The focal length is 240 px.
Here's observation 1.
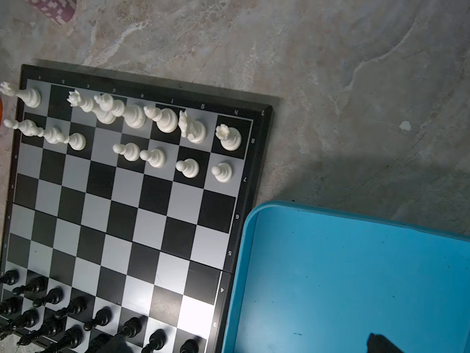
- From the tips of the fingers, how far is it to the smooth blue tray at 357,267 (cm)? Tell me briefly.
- Around 14.8 centimeters to the smooth blue tray at 357,267.
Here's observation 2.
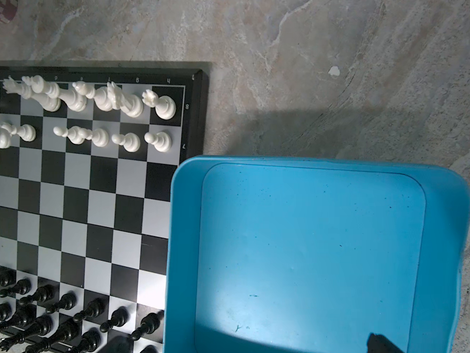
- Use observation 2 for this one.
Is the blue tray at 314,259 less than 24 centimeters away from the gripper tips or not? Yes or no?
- Yes.
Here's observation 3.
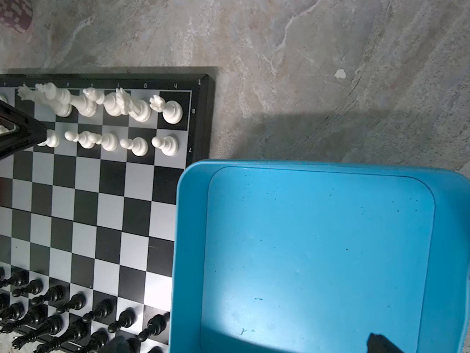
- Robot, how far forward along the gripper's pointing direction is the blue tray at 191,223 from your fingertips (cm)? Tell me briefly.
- 11.0 centimeters in the pointing direction.
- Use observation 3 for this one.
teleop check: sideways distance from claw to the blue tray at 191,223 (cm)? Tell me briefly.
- 4.3 centimeters to the left or so.
